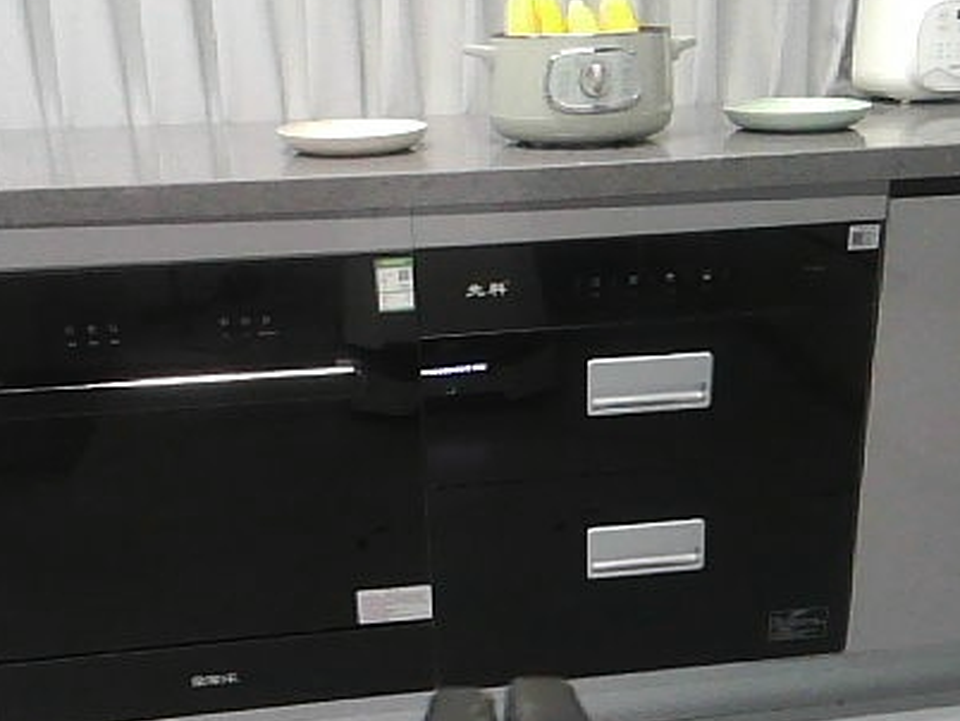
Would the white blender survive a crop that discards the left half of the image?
yes
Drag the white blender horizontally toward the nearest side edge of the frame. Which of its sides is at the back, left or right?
left
